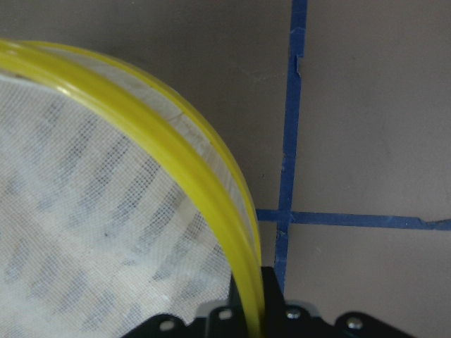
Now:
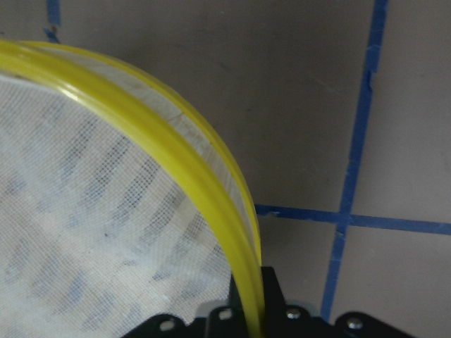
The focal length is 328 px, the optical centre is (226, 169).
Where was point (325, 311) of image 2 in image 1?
hidden
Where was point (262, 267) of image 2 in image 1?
on the gripper
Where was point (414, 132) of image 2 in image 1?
[350, 119]
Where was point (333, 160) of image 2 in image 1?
[267, 154]
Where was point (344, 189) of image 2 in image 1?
[282, 185]
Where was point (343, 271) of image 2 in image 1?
[290, 272]
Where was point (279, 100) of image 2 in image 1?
[203, 92]
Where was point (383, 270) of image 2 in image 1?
[332, 269]
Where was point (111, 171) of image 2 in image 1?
moved
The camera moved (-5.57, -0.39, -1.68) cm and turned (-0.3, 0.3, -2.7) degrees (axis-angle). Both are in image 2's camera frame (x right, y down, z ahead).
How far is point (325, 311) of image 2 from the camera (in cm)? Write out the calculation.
Same point in image 1: hidden, so can't triangulate
Depth by eye ≈ 30.1 cm
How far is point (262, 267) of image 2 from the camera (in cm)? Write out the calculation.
Same point in image 1: it moves with the camera, so can't triangulate
Depth by eye ≈ 15.7 cm
